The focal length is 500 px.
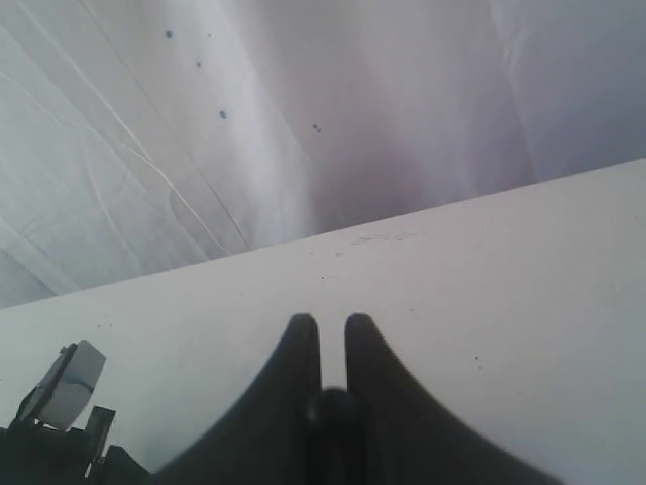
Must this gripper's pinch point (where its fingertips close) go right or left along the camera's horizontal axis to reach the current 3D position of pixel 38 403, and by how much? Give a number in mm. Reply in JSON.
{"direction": "left", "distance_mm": 185}

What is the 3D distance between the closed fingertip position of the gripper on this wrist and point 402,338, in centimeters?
32.2

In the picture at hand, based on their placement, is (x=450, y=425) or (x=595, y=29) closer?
(x=450, y=425)

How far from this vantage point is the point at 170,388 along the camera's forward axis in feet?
1.648

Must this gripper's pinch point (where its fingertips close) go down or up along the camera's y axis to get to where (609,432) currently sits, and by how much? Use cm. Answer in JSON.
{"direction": "down", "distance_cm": 9.8}

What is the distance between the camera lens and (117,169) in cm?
70.5

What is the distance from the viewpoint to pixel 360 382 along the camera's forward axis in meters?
0.086

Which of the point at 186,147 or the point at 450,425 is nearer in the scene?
the point at 450,425

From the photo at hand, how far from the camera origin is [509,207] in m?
0.490

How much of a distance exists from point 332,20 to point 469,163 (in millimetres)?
227

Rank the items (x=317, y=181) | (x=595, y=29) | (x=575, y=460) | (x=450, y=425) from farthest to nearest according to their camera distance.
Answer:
(x=317, y=181) → (x=595, y=29) → (x=575, y=460) → (x=450, y=425)

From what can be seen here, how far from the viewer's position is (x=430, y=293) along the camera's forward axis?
1.481ft

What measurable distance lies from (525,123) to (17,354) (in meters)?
0.701

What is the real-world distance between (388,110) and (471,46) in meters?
0.109

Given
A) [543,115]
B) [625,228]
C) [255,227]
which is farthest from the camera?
[255,227]

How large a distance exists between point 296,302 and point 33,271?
0.617m

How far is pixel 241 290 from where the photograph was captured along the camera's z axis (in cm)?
57.3

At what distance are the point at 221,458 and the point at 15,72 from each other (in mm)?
705

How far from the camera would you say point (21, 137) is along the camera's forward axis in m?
0.696

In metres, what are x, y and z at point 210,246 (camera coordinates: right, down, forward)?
(-0.174, 0.039, 0.773)

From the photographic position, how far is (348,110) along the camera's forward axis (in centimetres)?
57.2

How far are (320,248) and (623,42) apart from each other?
361 millimetres

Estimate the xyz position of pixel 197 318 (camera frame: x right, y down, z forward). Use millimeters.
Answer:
(-143, 112, 568)

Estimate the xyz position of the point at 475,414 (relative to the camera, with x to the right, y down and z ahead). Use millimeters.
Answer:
(108, 137, 355)

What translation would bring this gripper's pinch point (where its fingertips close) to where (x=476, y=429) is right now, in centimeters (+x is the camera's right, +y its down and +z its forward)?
(10.5, 11.1, 22.6)

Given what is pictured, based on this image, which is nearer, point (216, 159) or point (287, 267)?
point (287, 267)

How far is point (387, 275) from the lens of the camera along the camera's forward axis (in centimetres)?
49.2
